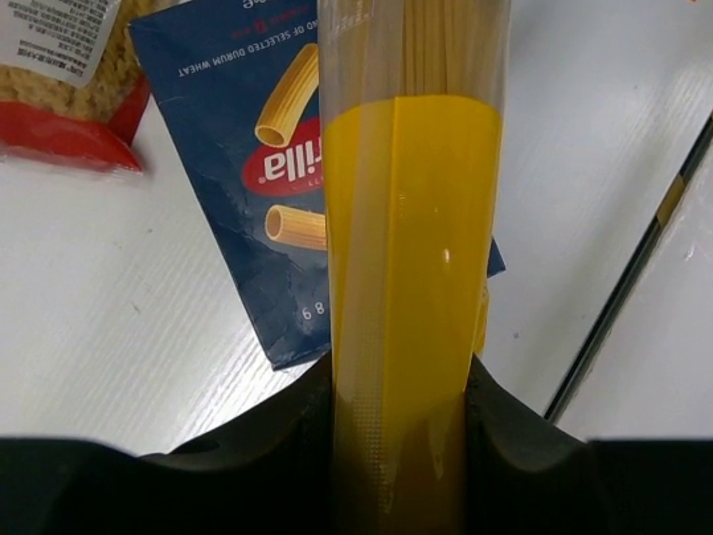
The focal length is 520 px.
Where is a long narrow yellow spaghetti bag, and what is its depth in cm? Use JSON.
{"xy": [413, 35], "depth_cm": 14.1}
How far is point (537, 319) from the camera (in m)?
0.367
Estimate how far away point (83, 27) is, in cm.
28.6
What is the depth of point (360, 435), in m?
0.081
